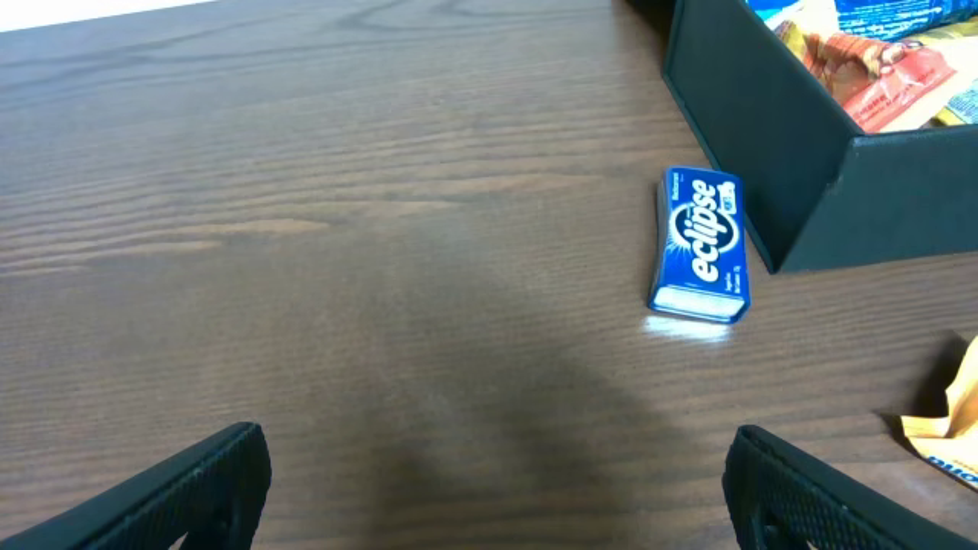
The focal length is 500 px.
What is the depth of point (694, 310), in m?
0.219
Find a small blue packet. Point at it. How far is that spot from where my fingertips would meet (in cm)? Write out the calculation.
Where the fingertips would meet: pixel (488, 451), depth ≈ 9.5 cm
Small blue packet: pixel (700, 287), depth ≈ 21.0 cm
Ahead = object depth - fingertip depth = 21.0 - 9.5 = 11.5 cm
Right of the fingertips ≈ 8.9 cm
Down from the fingertips ≈ -2.9 cm
Distance = √(ahead² + right² + down²) = √(11.5² + 8.9² + (-2.9)²) = 14.8 cm
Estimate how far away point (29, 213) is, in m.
0.305
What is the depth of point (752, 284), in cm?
23.5
